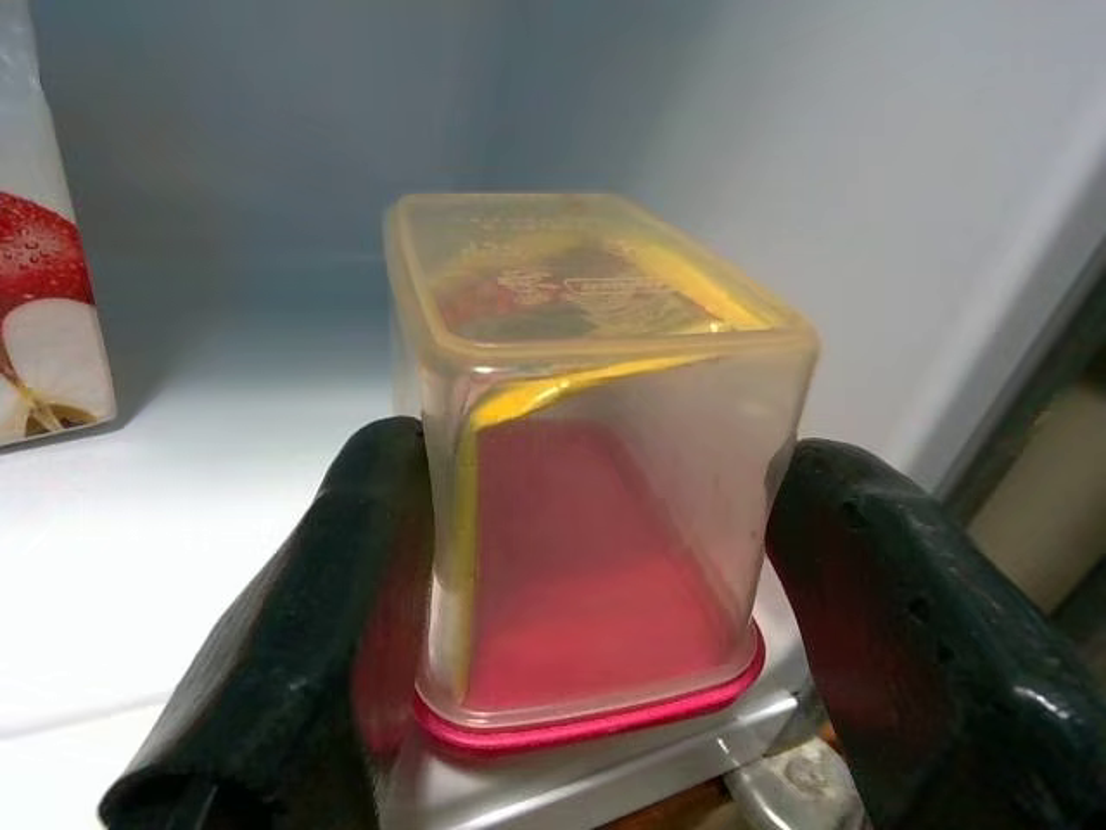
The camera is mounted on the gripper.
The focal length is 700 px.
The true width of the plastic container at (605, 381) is 1.8 in.
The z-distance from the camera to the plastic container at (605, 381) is 3.3 in.
